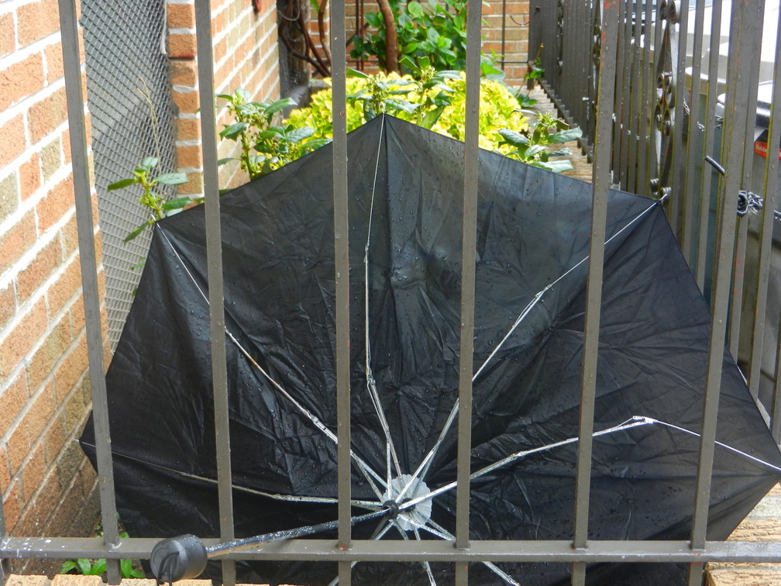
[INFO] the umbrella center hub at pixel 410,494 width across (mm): 72
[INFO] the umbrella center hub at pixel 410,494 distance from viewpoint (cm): 168.7
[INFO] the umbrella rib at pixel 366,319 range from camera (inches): 69.7
